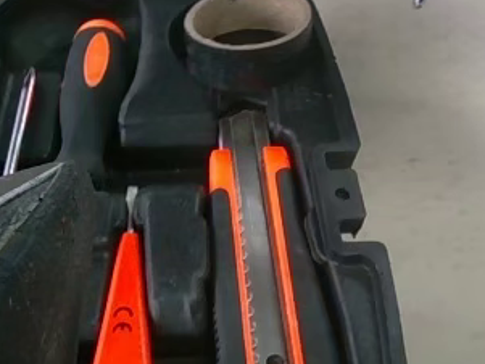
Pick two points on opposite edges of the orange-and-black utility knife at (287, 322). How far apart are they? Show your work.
Real span ≈ 3.3 cm
Edges: (215, 322), (329, 322)
Span in the image = 329 − 215 = 114 px
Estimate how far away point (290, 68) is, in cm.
23.9
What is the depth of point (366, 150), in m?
0.238
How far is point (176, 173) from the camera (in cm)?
22.5
